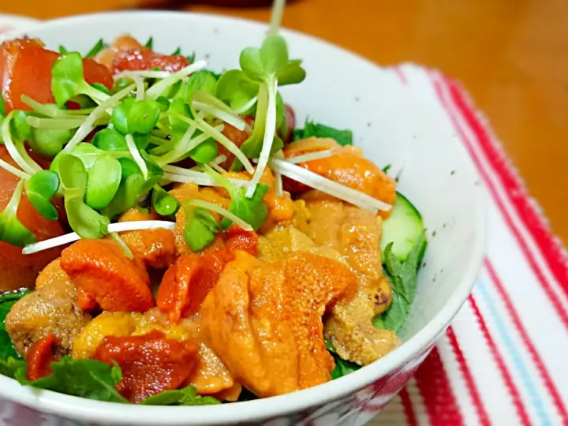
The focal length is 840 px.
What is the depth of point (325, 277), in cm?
18.9
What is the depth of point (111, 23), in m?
0.264
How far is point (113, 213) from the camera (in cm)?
20.0
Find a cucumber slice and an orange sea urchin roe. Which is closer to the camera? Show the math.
Cucumber slice: at (401, 227), depth ≈ 22.2 cm
Orange sea urchin roe: at (148, 363), depth ≈ 17.0 cm
Depths: 17.0 < 22.2
Answer: orange sea urchin roe
